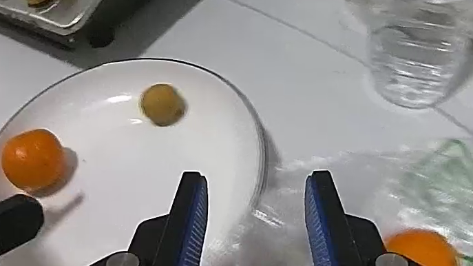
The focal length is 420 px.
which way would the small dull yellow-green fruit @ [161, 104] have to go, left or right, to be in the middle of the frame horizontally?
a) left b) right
b
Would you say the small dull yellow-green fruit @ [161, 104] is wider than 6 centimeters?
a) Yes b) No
b
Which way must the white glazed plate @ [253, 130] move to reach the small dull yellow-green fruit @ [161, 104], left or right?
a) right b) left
b
